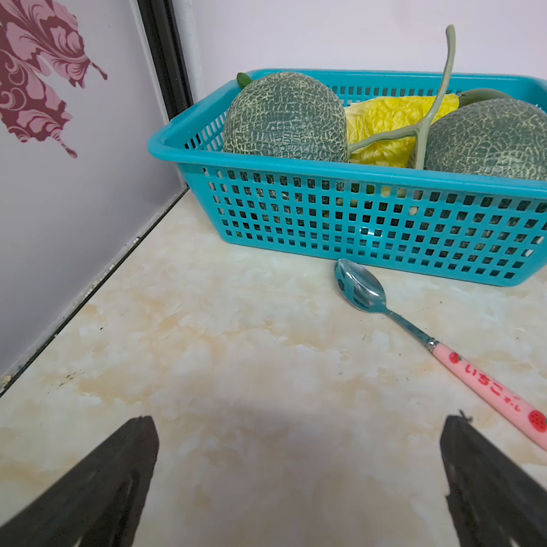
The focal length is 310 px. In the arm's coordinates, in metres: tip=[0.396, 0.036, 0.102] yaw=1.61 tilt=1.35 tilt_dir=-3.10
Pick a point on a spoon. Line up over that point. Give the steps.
Spoon: pixel (361, 287)
Spot straight below the gripper: (293, 519)
Error right in the image ≈ 0.055 m
Error up in the image ≈ 0.131 m
Image right, in the arm's axes = (cos(yaw), sin(yaw)) = (cos(1.61), sin(1.61)) = (-0.039, 0.999)
Image up, in the arm's axes = (-sin(yaw), cos(yaw)) = (-0.999, -0.039)
Move = error right * image right + error up * image up = 0.055 * (-0.039, 0.999) + 0.131 * (-0.999, -0.039) = (-0.133, 0.050) m
Goal = tip + move = (0.396, 0.036) + (-0.133, 0.050) = (0.263, 0.086) m
Length of the move = sqrt((-0.133)^2 + 0.050^2) = 0.142 m
Already lined up (within 0.02 m)? 0.142 >= 0.02, so no
